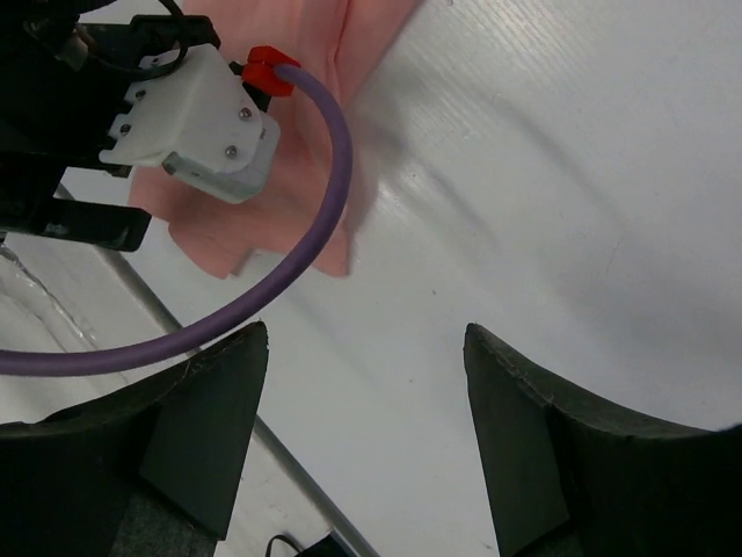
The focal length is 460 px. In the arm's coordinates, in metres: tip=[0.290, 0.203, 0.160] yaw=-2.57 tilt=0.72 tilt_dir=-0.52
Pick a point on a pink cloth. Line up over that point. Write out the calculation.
Pink cloth: pixel (339, 40)
Spot straight below the gripper: (464, 250)
Gap right in the picture ≈ -0.078 m
Gap up in the picture ≈ 0.124 m
Picture right, in the arm's axes = (cos(yaw), sin(yaw)) = (cos(-2.57), sin(-2.57)) = (-0.841, -0.541)
Picture up, in the arm's axes = (-sin(yaw), cos(yaw)) = (0.541, -0.841)
Move = gap right × picture right + gap up × picture up = -0.078 × (-0.841, -0.541) + 0.124 × (0.541, -0.841) = (0.133, -0.062) m
Goal = tip + move = (0.290, 0.203) + (0.133, -0.062) = (0.423, 0.141) m
Length of the move = √(0.133² + (-0.062)²) = 0.147 m
Lined up to begin with (within 0.02 m)? 0.147 ≥ 0.02, so no
